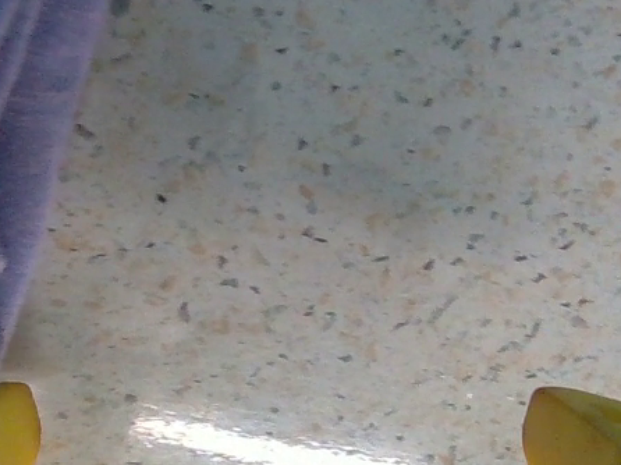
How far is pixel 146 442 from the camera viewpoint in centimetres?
11.1

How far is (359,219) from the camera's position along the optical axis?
0.348 feet

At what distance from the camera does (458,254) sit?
11.4 cm

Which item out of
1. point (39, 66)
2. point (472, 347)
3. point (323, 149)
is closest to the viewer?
point (39, 66)

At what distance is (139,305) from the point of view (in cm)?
10.1

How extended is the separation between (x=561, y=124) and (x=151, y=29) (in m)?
0.080

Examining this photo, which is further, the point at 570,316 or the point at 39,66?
the point at 570,316

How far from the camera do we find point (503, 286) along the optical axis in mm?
119

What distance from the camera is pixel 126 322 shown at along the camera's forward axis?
0.101 metres

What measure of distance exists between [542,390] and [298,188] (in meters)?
0.054

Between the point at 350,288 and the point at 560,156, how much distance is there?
5.0 cm

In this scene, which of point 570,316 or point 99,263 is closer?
point 99,263

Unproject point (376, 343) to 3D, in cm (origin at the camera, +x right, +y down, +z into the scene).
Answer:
(1.4, 2.3, 11.6)

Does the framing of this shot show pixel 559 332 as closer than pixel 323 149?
No

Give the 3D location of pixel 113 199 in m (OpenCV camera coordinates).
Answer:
(-0.035, -0.006, 0.094)

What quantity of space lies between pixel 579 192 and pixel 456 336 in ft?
0.130

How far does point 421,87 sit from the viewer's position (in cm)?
10.1

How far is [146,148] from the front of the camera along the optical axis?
9.2 centimetres

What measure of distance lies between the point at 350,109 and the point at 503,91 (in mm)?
30

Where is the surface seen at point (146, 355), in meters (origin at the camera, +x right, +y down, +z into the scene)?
(-0.032, 0.024, 0.104)

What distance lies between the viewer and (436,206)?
0.109 m

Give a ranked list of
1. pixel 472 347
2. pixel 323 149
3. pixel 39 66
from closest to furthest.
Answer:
pixel 39 66 → pixel 323 149 → pixel 472 347

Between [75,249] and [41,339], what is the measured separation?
0.063 feet
